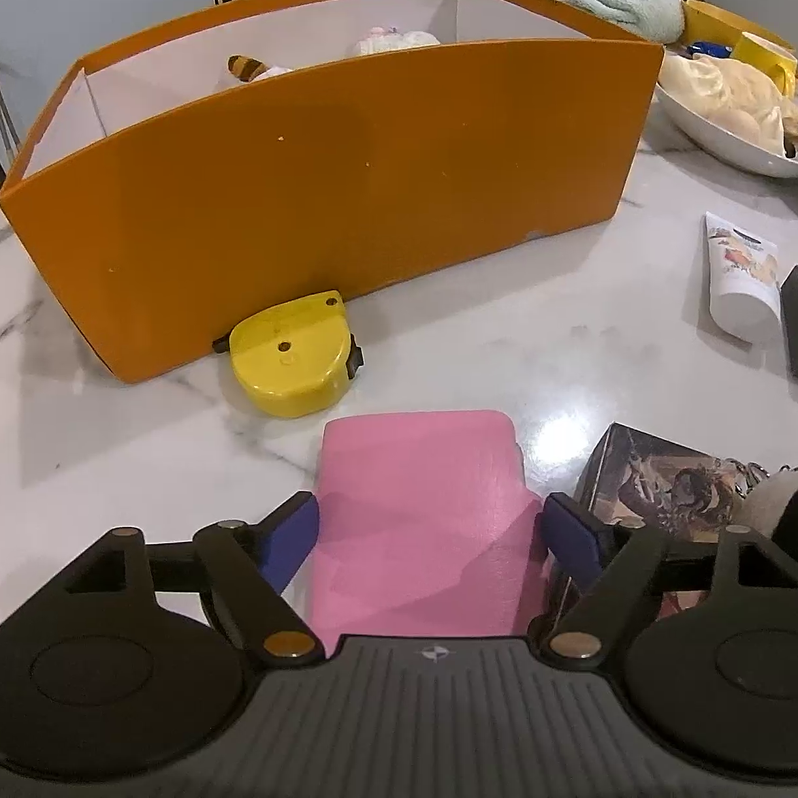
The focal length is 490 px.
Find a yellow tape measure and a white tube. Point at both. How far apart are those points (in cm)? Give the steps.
Yellow tape measure: at (290, 356), depth: about 19.1 cm
White tube: at (738, 275), depth: about 21.7 cm
Gap across the image: about 22.3 cm
Depth gap = 21.7 - 19.1 = 2.6 cm
Straight-line distance = sqrt(gap across the image^2 + depth gap^2) = sqrt(22.3^2 + 2.6^2) = 22.5 cm
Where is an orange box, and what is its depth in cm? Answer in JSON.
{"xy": [330, 190], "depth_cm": 17.6}
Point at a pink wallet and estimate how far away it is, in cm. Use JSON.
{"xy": [422, 505], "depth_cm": 14.7}
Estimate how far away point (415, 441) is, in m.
0.161
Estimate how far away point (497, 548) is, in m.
0.138
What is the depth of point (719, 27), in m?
0.446
